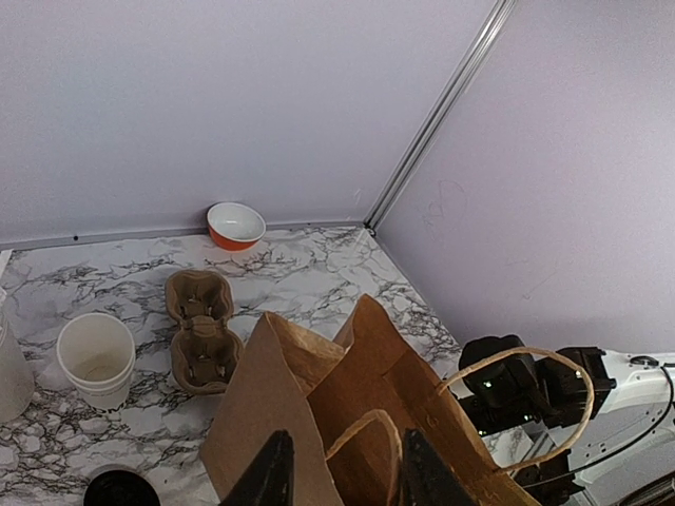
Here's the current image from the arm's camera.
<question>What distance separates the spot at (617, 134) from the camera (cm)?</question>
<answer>Around 52.4 cm.</answer>
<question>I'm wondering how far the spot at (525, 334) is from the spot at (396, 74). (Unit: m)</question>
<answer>~0.636 m</answer>
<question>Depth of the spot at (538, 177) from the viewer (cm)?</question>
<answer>About 66.8 cm.</answer>
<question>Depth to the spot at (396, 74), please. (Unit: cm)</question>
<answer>Around 68.1 cm.</answer>
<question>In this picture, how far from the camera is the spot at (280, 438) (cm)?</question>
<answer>It's about 8.7 cm away.</answer>
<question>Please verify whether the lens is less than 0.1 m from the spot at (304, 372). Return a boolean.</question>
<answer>false</answer>
